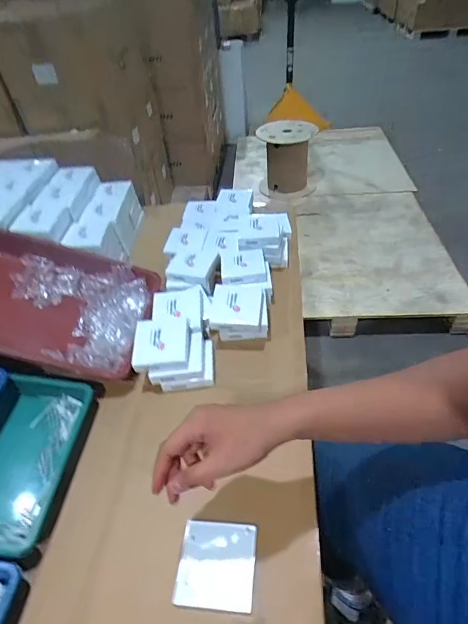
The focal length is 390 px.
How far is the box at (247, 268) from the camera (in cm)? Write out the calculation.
Opposite edges: (220, 266), (267, 266)
Actual size ≈ 9.2 cm
Apparent size = 267 - 220 = 47 px
Depth = focal length · actual size / apparent size = 390 · 9.2 / 47 = 76.3 cm
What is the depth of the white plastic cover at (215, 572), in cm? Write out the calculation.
Opposite edges: (219, 521), (211, 611)
Actual size ≈ 10.5 cm
Apparent size = √((219 - 211)² + (611 - 521)²) = 90 px
Depth = focal length · actual size / apparent size = 390 · 10.5 / 90 = 45.5 cm
